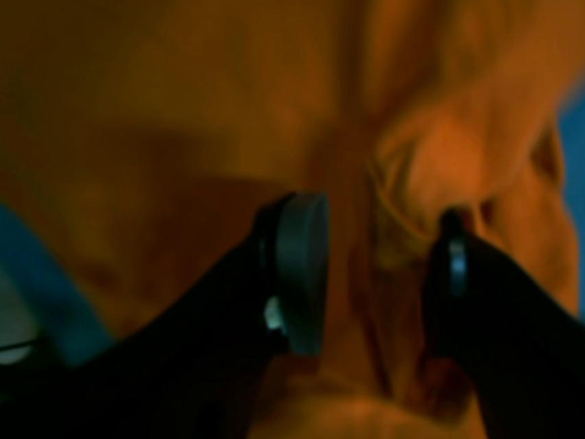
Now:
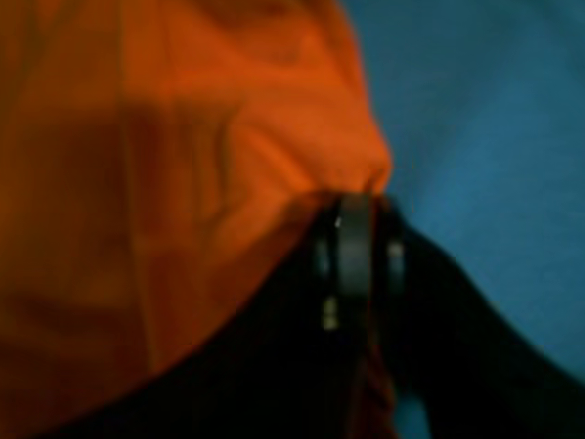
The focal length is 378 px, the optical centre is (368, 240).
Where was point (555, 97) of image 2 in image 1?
out of view
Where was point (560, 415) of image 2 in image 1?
on the gripper
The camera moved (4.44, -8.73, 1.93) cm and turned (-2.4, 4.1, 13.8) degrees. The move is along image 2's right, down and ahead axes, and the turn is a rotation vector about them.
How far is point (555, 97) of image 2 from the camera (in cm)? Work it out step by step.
In image 1: out of view, so can't triangulate
Depth ~ 9.4 cm
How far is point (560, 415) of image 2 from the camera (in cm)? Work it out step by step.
In image 1: it moves with the camera, so can't triangulate
Depth ~ 4.9 cm
